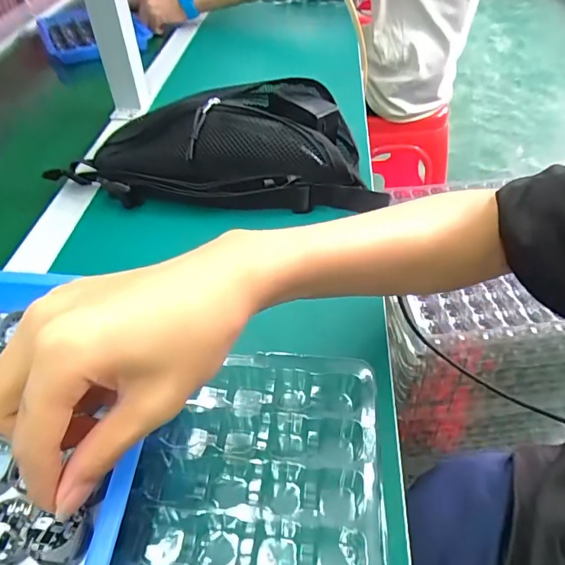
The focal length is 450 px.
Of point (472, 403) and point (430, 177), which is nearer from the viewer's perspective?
point (472, 403)

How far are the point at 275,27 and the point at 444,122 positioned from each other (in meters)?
0.489

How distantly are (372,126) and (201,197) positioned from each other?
74.1 cm

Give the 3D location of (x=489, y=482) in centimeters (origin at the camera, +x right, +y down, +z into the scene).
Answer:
(15.5, 15.0, 33.3)

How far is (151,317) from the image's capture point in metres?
0.180

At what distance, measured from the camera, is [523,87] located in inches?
78.89

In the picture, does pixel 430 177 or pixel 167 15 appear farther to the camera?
pixel 430 177

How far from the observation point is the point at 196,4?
0.805m

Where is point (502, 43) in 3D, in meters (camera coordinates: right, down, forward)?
(1.122, -1.219, 2.270)

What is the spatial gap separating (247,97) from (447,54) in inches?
28.92

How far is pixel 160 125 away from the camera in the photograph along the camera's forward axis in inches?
18.70

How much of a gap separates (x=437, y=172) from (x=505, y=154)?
0.729 metres

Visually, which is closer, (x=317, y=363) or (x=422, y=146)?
(x=317, y=363)

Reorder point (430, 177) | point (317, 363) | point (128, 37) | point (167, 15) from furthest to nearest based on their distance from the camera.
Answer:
point (430, 177) → point (167, 15) → point (128, 37) → point (317, 363)

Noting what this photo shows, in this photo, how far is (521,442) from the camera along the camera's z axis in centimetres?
74.0

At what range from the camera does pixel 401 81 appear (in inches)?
38.65

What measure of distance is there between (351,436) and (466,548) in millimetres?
118

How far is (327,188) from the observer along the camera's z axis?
447mm

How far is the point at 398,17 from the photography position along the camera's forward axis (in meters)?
0.929

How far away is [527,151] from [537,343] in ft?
4.977

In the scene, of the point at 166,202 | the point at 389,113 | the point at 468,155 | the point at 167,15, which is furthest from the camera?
the point at 468,155

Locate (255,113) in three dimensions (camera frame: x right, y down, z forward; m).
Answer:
(-0.028, -0.175, 0.460)

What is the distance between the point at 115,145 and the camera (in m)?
0.483
